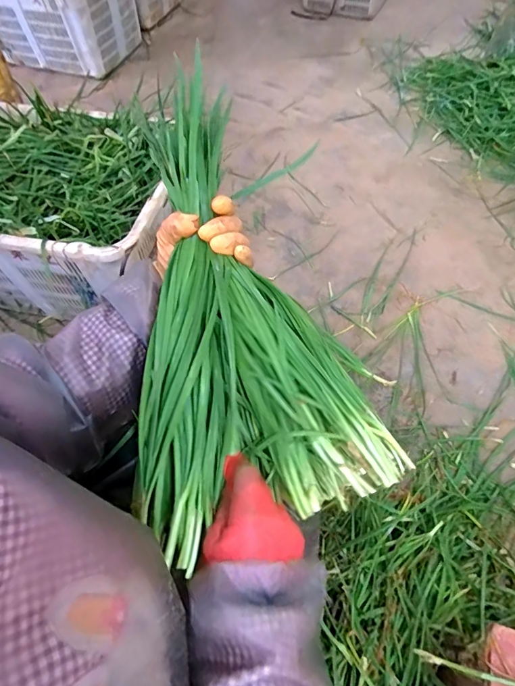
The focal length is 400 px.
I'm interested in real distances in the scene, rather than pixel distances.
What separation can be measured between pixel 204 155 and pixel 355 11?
236.1cm

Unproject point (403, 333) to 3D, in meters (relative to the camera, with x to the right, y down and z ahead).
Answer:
(0.401, -0.025, 1.107)

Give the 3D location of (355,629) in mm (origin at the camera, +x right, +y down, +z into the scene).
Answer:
(140, 412, 577)

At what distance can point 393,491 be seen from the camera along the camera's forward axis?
0.880m

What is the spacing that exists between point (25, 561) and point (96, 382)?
0.665ft

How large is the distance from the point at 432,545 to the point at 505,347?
621 millimetres

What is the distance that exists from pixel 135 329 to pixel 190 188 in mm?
158

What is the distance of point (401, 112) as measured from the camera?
168.5 centimetres

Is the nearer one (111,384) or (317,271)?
(111,384)

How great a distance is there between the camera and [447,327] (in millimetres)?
1115

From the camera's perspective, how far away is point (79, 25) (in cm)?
159.2

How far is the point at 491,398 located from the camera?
100.0 centimetres

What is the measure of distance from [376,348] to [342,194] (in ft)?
2.057

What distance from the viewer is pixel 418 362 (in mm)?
1062

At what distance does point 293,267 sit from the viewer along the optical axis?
4.069ft

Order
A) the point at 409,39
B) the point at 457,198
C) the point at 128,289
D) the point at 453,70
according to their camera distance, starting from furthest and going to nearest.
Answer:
the point at 409,39 → the point at 453,70 → the point at 457,198 → the point at 128,289

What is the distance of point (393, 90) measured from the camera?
5.771 ft

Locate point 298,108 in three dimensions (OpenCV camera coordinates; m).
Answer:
(0.171, -0.980, 1.676)

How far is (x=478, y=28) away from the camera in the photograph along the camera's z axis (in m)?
2.032

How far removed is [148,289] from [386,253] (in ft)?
3.324

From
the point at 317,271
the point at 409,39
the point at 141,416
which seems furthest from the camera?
the point at 409,39

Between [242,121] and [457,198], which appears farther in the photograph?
[242,121]

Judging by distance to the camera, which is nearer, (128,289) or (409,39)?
(128,289)
